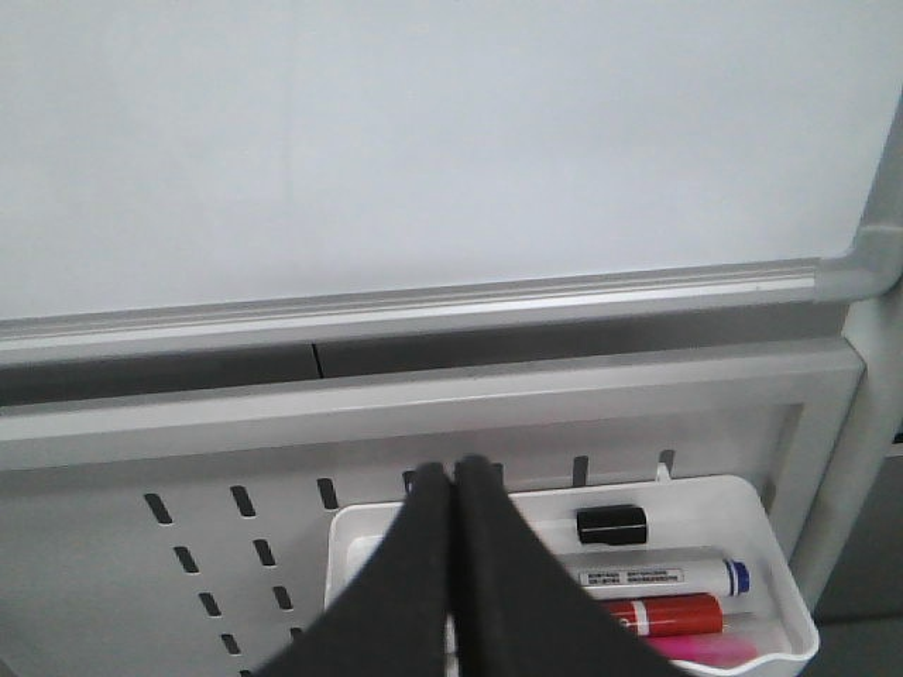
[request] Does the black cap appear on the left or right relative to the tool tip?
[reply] right
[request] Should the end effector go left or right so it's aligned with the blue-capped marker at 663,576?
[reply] right
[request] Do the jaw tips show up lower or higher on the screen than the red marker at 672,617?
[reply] higher
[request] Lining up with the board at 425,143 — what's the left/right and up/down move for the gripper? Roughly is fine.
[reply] left 10 millimeters; up 45 millimeters
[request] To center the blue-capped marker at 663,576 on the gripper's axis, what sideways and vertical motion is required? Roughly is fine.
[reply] right 98 millimeters; down 152 millimeters
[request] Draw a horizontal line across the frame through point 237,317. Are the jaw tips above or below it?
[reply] below
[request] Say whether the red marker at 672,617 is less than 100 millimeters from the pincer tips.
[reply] no
